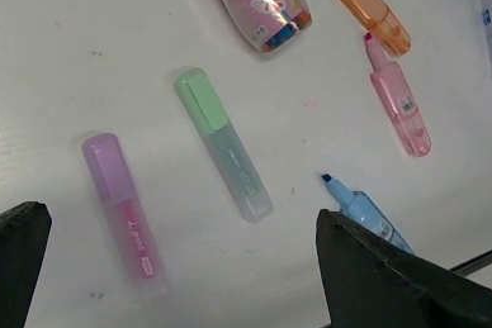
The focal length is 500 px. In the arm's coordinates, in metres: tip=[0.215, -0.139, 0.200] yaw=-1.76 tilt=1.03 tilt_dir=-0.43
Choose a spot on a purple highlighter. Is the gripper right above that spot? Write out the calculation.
Purple highlighter: at (122, 213)
Spot straight below the gripper: (80, 213)
Error right in the picture ≈ 0.026 m
Error up in the picture ≈ 0.001 m
Picture right, in the arm's axes = (cos(yaw), sin(yaw)) = (cos(-1.76), sin(-1.76)) = (-0.188, -0.982)
Picture up, in the arm's axes = (-sin(yaw), cos(yaw)) = (0.982, -0.188)
Move = error right × picture right + error up × picture up = 0.026 × (-0.188, -0.982) + 0.001 × (0.982, -0.188) = (-0.004, -0.026) m
Goal = tip + move = (0.215, -0.139) + (-0.004, -0.026) = (0.211, -0.165) m
Distance to move = √((-0.004)² + (-0.026)²) = 0.026 m
Lined up (within 0.02 m)? 0.026 ≥ 0.02, so no
